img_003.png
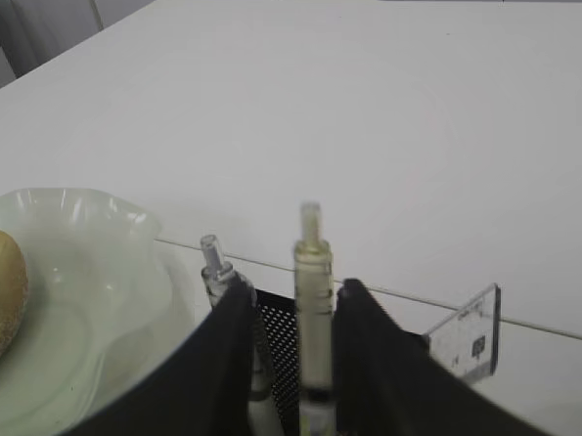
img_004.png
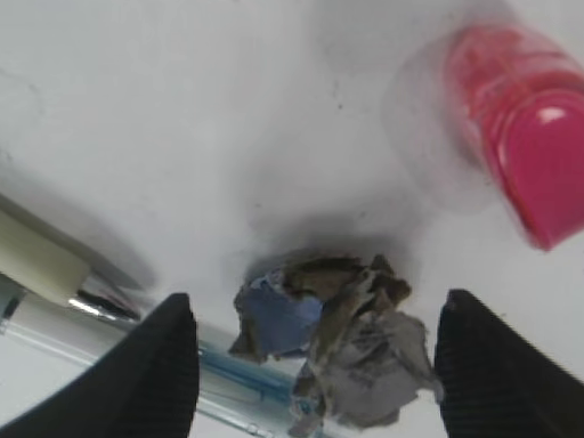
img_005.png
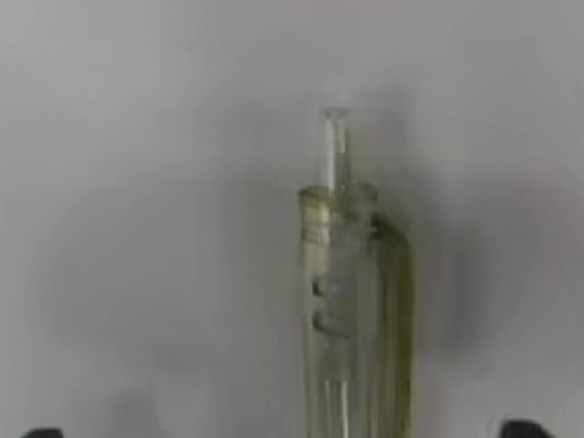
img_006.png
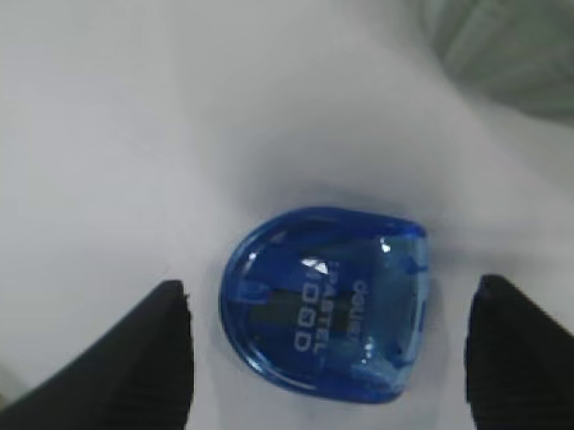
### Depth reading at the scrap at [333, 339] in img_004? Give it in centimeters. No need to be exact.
11

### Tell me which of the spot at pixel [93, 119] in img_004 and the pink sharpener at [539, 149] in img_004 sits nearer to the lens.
pink sharpener at [539, 149] in img_004

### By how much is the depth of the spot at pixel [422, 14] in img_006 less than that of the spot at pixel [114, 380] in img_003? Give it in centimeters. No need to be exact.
16

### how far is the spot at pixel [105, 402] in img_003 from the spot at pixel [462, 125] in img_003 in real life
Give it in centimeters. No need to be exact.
38

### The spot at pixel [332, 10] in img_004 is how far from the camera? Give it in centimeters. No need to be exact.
11

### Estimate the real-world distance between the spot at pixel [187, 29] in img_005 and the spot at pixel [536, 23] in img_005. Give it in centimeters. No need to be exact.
5

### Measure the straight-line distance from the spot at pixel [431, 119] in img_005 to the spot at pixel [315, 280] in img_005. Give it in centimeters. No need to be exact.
3

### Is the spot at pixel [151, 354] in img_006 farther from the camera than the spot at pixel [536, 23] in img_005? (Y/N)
N

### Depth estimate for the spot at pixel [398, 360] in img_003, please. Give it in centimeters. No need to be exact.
8

